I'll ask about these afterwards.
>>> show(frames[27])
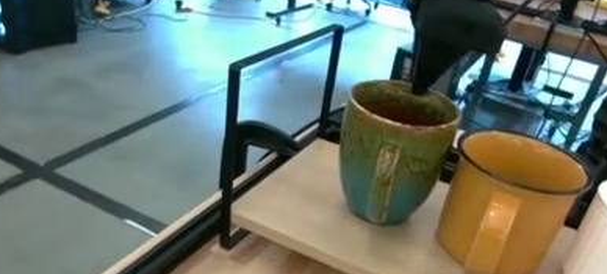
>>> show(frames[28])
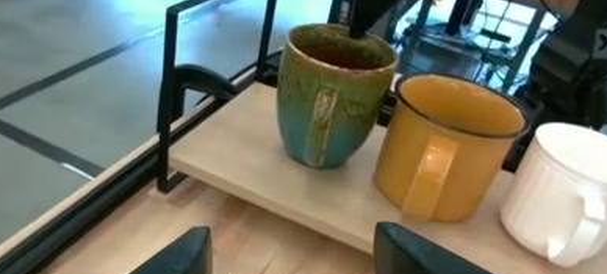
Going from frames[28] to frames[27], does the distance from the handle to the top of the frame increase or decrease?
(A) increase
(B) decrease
A
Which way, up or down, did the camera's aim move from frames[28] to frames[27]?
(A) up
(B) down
A
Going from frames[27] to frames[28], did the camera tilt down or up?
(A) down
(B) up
A
